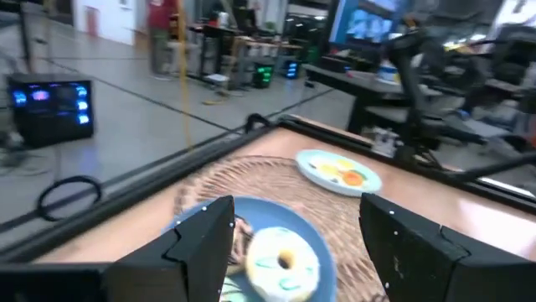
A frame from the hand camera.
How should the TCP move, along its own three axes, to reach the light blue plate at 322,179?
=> right 8.9 cm, down 16.8 cm and forward 37.3 cm
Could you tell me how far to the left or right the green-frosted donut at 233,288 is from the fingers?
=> left 4.9 cm
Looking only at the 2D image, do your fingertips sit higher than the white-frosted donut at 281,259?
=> yes
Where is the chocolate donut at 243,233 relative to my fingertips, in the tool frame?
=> left 4.3 cm, down 14.2 cm and forward 17.2 cm
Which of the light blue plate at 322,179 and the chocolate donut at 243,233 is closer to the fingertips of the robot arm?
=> the chocolate donut
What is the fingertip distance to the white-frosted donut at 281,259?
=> 20.3 cm
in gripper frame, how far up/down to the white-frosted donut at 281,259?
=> down 14.9 cm
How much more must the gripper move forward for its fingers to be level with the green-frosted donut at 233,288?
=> 12.2 cm
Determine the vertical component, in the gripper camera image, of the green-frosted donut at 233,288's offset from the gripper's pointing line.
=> down 17.4 cm
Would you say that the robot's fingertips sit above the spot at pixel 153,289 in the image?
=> yes
